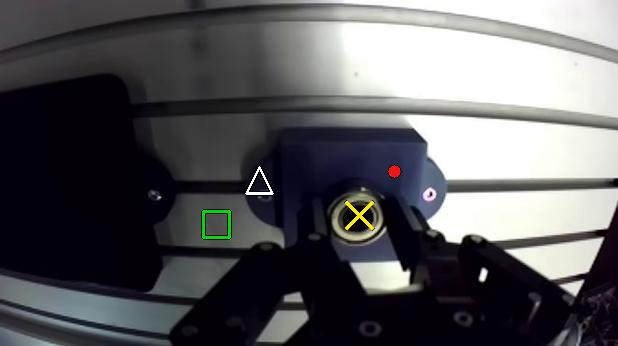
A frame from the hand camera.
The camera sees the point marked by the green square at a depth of 223 millimetres.
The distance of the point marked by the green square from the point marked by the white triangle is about 49 millimetres.
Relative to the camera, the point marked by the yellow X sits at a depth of 183 millimetres.
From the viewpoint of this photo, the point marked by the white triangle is 198 millimetres away.
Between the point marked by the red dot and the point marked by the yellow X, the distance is 30 millimetres.
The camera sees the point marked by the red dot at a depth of 181 millimetres.
